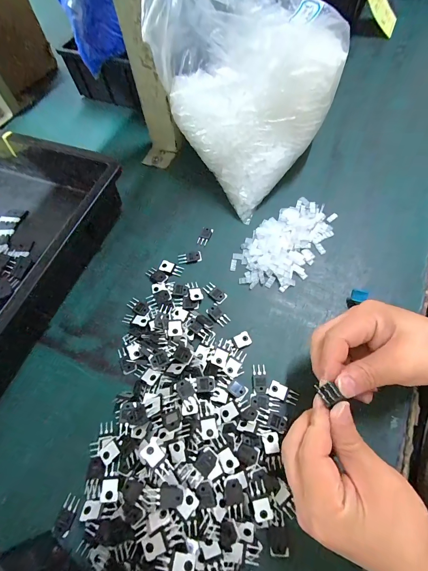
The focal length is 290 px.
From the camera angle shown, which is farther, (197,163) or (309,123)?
(197,163)

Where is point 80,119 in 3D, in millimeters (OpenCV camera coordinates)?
(-273, -340, 584)

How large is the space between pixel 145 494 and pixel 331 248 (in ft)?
1.128

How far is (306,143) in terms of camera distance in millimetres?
405

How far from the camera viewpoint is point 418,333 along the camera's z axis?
0.758ft

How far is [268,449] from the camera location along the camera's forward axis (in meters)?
0.269

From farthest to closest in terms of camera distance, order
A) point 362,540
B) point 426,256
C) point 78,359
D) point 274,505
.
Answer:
point 426,256 → point 78,359 → point 274,505 → point 362,540

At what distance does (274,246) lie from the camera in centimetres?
37.5

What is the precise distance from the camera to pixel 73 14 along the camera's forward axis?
0.464 m

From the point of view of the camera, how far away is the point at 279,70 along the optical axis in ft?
1.122

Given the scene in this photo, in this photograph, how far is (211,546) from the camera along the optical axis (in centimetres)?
23.4

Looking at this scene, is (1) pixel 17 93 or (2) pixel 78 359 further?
(1) pixel 17 93

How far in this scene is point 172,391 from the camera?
0.938 feet

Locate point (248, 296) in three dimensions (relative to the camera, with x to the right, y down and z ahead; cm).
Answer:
(4.3, 1.4, 35.8)

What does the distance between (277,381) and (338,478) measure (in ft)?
0.377

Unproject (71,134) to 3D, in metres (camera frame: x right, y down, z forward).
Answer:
(-0.291, -0.308, 0.581)

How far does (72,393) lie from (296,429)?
243 millimetres

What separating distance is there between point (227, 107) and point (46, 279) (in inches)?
12.88

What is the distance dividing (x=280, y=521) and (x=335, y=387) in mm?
137

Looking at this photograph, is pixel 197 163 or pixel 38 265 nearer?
pixel 38 265

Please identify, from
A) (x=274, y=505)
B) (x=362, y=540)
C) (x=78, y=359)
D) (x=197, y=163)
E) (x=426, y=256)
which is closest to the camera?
(x=362, y=540)

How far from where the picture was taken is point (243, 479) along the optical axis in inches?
10.10

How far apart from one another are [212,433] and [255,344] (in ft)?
0.347
